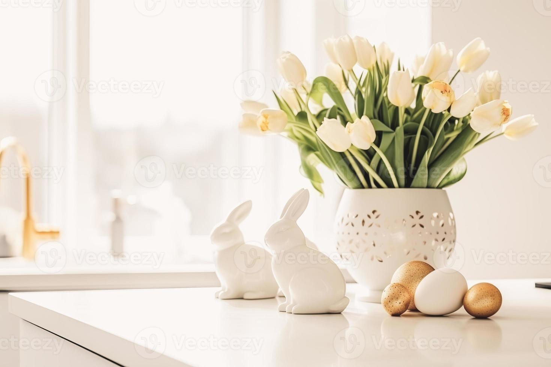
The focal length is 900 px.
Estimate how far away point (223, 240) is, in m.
1.078
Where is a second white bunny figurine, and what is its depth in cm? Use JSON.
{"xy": [303, 266], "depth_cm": 97.3}
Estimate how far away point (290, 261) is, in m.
0.979
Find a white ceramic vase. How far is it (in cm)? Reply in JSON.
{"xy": [391, 233], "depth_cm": 104.4}
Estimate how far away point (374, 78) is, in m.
1.082
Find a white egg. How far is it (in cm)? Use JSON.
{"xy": [440, 292], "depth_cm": 94.9}
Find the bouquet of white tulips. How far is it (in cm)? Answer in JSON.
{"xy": [387, 114], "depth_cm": 107.1}
